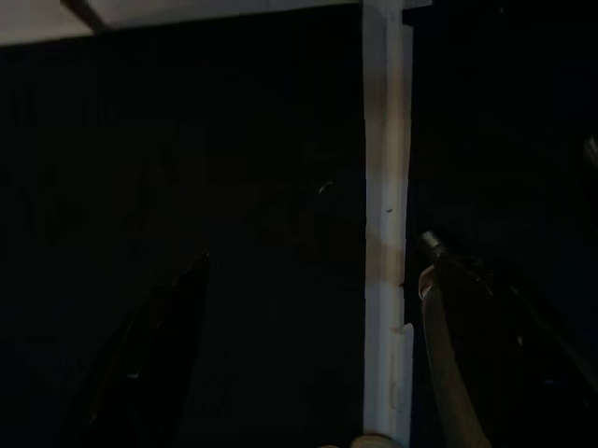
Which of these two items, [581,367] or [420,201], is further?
[420,201]

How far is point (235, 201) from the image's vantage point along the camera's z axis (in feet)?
1.40

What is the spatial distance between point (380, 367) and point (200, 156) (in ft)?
1.03

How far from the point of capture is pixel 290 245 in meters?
0.43

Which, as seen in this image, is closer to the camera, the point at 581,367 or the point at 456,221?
the point at 581,367

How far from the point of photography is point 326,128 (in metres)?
0.40

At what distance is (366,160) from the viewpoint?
400 millimetres

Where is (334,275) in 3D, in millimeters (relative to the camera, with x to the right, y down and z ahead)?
(36, 59, 424)

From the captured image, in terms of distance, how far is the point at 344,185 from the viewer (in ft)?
1.33

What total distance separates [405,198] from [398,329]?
5.81 inches

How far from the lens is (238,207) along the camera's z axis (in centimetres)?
42.8

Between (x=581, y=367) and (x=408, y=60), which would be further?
(x=408, y=60)

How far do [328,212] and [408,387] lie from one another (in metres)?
0.22

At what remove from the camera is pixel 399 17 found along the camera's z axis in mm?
373

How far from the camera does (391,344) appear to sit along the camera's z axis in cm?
42.9

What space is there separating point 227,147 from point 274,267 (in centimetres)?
14.4

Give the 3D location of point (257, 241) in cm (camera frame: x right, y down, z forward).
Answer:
(-5.1, 2.0, 43.1)

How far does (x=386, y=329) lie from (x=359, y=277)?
0.07m

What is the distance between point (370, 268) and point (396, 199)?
0.265 feet

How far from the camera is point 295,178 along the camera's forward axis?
1.354 ft

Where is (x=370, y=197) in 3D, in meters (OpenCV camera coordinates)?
(0.073, -0.028, 0.407)
